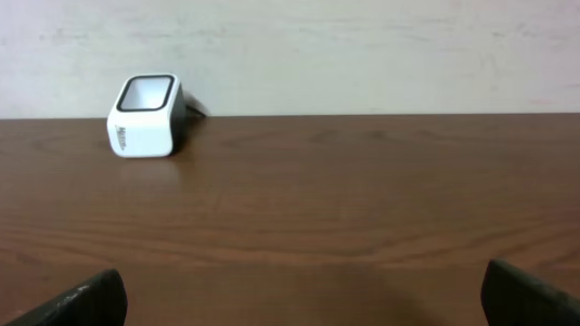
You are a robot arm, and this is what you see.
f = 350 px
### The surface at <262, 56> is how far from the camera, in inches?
Approximately 22.3 inches.

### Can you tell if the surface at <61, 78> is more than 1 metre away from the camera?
nope

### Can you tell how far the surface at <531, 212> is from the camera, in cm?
Somewhere near 36.1 centimetres.

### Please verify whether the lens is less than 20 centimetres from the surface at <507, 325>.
yep

